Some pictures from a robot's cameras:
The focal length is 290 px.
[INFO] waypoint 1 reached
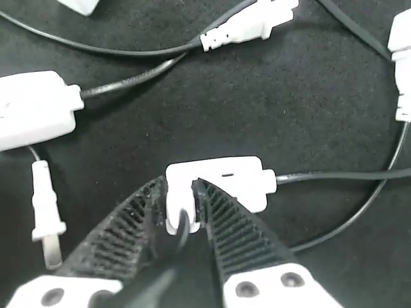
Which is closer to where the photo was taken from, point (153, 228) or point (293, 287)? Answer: Point (293, 287).
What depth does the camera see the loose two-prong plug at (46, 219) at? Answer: ~137 mm.
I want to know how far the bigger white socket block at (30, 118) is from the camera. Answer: ~137 mm.
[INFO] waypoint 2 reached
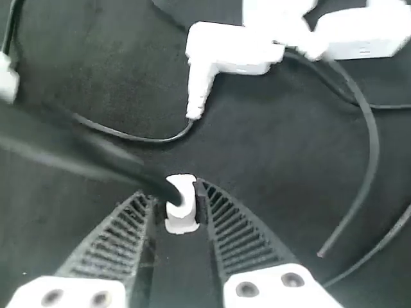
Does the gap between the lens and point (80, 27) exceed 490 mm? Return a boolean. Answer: False
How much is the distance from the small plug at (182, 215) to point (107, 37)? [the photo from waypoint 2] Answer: ~162 mm.
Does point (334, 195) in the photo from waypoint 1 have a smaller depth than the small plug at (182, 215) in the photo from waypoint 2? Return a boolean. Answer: False
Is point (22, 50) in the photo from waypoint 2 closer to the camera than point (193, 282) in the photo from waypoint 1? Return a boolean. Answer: False
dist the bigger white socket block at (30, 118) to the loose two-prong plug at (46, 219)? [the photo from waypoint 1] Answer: ~48 mm.
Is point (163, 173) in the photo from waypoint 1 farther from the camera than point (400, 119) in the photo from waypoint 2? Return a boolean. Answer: False
